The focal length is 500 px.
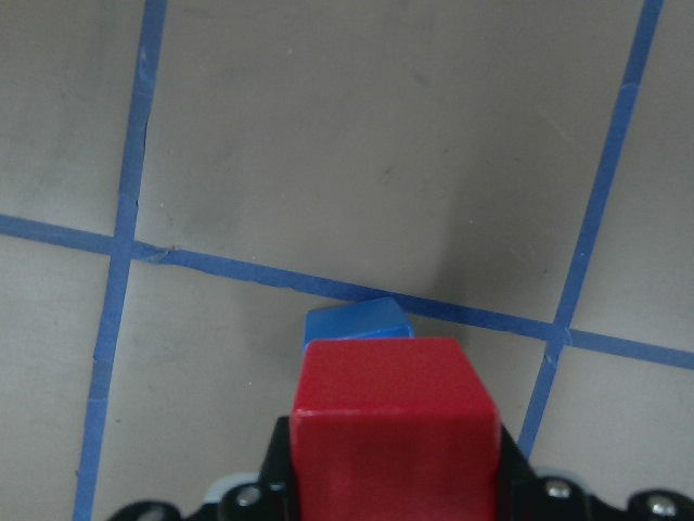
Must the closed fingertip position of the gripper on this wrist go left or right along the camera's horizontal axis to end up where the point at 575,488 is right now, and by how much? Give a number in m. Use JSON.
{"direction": "right", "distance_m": 0.036}

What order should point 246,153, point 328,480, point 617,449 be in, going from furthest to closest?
point 617,449
point 246,153
point 328,480

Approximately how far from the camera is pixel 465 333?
27.7 centimetres

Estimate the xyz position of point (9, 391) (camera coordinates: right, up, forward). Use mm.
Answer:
(-183, -71, 265)

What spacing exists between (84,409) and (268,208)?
0.148m

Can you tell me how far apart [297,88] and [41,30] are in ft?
0.402

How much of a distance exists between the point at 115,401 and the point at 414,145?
20.9cm

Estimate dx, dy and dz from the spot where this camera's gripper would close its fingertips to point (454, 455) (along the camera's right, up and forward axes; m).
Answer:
(0.013, 0.013, -0.042)

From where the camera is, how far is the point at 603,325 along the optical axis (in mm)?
282

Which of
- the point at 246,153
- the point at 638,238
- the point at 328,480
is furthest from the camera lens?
the point at 638,238

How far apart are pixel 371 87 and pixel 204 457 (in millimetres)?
219

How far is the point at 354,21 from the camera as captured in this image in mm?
244

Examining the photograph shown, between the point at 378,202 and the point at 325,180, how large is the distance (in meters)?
0.030

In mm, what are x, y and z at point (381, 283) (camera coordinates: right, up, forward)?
(15, -14, 269)

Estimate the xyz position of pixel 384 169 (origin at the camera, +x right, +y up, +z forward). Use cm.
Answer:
(1.6, 4.5, 25.8)

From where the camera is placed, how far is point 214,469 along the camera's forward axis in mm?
281

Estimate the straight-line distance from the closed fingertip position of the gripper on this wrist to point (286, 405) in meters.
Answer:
0.129

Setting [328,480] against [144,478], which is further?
[144,478]

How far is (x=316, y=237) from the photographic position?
0.262 meters

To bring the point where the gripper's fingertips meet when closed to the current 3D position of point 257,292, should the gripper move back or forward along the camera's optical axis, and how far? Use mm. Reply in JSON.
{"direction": "forward", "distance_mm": 105}

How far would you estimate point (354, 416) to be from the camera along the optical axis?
11.7 centimetres

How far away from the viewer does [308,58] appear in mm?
246

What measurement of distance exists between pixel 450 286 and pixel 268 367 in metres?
0.108

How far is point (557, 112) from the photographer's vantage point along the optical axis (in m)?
0.259

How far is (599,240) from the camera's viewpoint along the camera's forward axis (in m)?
0.273

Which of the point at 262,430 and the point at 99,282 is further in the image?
the point at 262,430

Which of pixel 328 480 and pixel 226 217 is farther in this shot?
pixel 226 217
